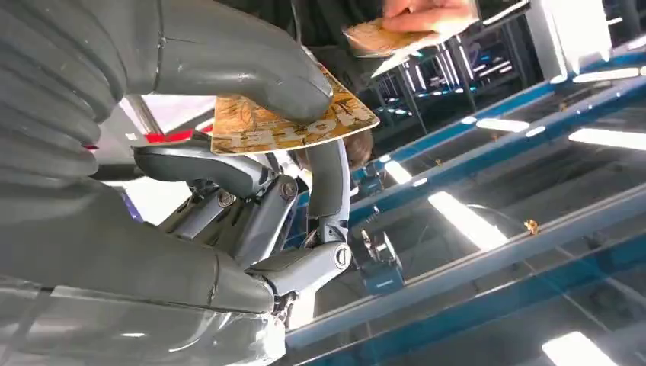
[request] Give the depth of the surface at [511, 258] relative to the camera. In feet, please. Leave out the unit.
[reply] 7.7
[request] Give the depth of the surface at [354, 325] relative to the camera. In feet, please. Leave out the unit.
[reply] 8.0
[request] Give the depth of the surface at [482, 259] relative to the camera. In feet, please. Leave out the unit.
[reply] 7.7
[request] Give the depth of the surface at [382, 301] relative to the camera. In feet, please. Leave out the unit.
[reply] 7.9
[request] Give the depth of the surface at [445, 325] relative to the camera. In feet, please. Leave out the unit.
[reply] 7.1
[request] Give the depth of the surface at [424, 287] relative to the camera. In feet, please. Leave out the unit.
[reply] 7.8
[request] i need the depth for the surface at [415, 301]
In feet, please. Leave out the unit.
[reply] 7.9
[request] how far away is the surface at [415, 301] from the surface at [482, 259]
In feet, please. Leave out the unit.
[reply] 1.9
